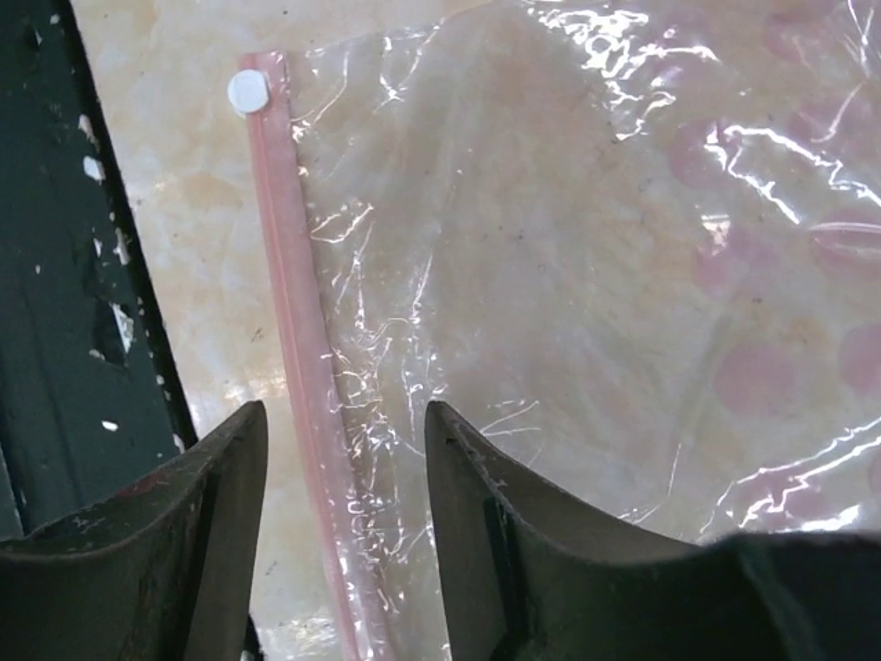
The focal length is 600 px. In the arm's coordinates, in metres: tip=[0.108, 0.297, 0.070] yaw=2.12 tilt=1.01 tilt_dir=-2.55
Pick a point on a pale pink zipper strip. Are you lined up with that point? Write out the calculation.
Pale pink zipper strip: at (307, 351)
Going straight down, the gripper lands at: (361, 416)
Error right in the picture ≈ -0.019 m
Error up in the picture ≈ 0.023 m
Picture right, in the arm's axes = (cos(yaw), sin(yaw)) = (cos(2.12), sin(2.12)) = (-0.522, 0.853)
Picture up, in the arm's axes = (-sin(yaw), cos(yaw)) = (-0.853, -0.522)
Move = error right × picture right + error up × picture up = -0.019 × (-0.522, 0.853) + 0.023 × (-0.853, -0.522) = (-0.010, -0.028) m
New position = tip + move = (0.108, 0.297) + (-0.010, -0.028) = (0.098, 0.269) m
Distance to move = √((-0.010)² + (-0.028)²) = 0.030 m
Lined up (within 0.02 m)? 0.030 ≥ 0.02, so no
